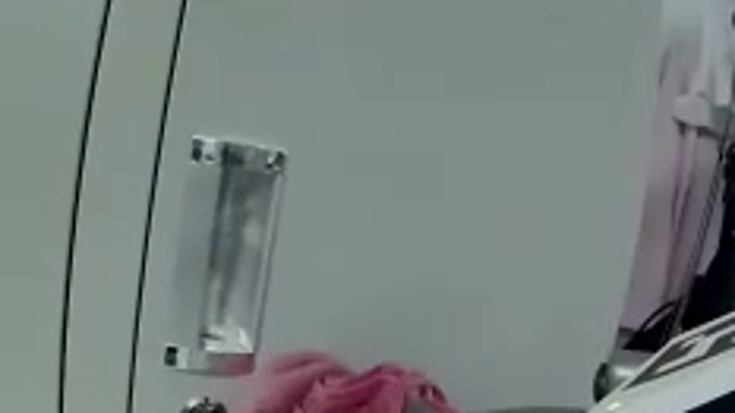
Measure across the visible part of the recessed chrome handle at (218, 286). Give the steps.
Real span ~ 10.7 cm
Opposite edges: (206, 372), (240, 141)
Span in the image = sqrt((240 - 206)**2 + (372 - 141)**2) = 233 px
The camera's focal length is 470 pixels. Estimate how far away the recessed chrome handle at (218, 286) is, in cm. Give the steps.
Distance = focal length * real span / span in the image = 470 * 10.7 / 233 = 21.6 cm
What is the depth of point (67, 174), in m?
0.187
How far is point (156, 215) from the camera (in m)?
0.198
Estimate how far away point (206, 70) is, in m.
0.198
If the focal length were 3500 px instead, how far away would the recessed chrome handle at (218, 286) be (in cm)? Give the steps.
Distance = focal length * real span / span in the image = 3500 * 10.7 / 233 = 160.7 cm
